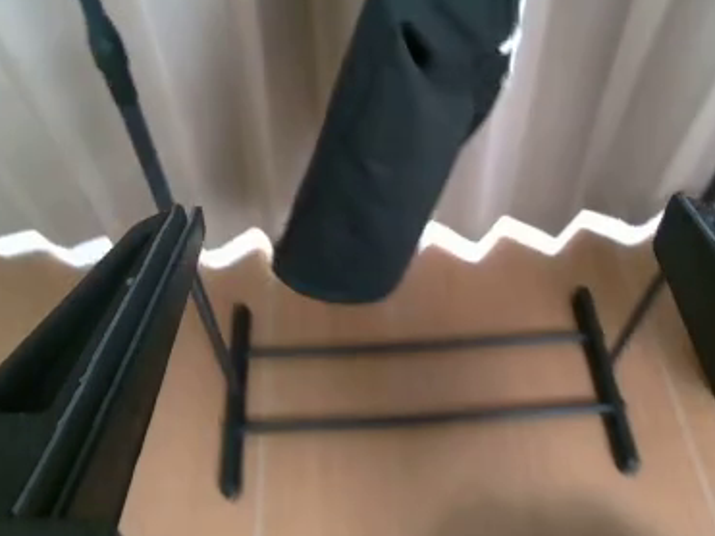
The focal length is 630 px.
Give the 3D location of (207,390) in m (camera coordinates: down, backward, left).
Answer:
(0.253, -1.335, 0.311)

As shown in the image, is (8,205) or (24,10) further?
(8,205)

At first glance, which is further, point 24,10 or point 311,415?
point 311,415

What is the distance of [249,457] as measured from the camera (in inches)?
49.46

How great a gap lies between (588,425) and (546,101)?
0.661 metres

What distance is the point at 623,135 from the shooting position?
1280 mm

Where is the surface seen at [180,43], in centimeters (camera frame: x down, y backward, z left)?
(-37.1, -103.0, 28.9)

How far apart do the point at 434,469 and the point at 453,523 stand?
10.5 cm

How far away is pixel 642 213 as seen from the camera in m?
1.475

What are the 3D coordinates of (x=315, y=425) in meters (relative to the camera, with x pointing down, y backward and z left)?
(0.315, -1.286, 0.083)

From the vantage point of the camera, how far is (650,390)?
4.314 ft

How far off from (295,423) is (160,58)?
734 millimetres

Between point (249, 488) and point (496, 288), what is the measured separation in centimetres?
69.4

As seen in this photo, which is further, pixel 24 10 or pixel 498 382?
pixel 498 382

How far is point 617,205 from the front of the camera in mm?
1458

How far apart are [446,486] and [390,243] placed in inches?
29.71

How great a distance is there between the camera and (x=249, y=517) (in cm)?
119.4

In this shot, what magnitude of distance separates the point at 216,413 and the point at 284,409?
0.137 m

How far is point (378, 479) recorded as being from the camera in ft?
4.022

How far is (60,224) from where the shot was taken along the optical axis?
4.762 feet

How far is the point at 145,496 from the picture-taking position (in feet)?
3.996
